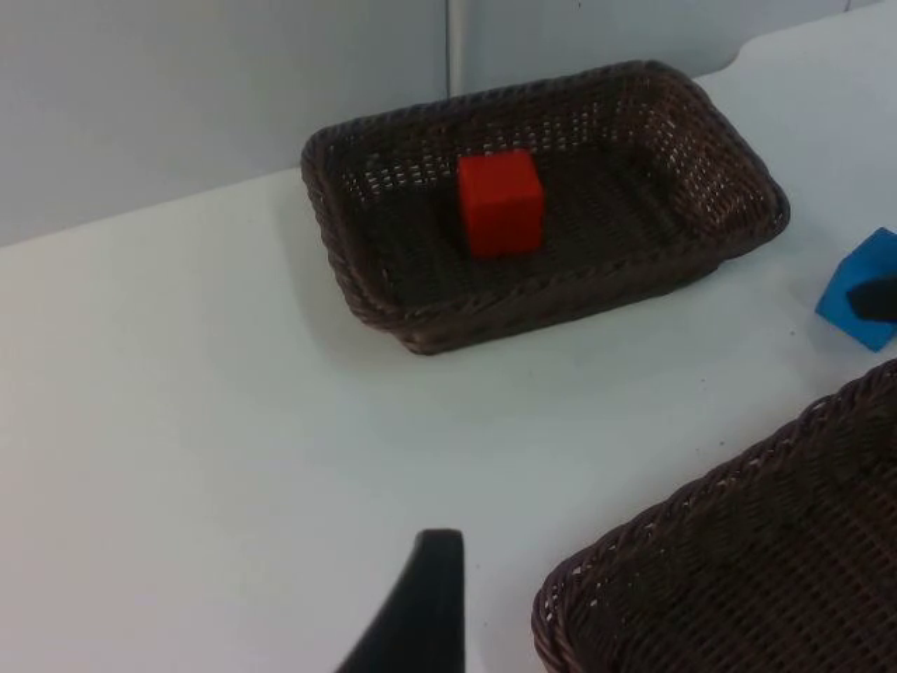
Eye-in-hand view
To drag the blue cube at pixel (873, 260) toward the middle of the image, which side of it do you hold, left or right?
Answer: left
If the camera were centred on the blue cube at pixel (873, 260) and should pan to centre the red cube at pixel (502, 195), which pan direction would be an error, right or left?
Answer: right
